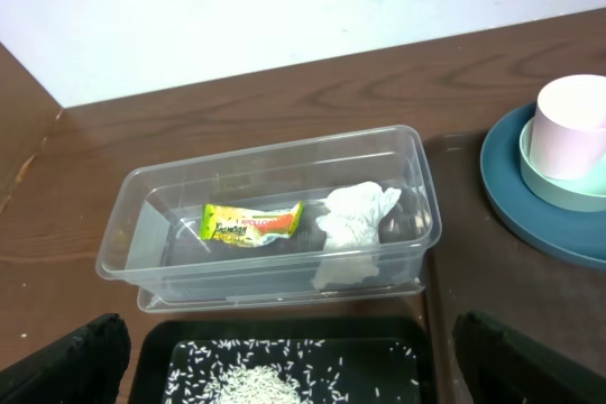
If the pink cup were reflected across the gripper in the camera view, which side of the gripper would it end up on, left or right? left
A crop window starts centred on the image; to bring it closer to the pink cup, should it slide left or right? right
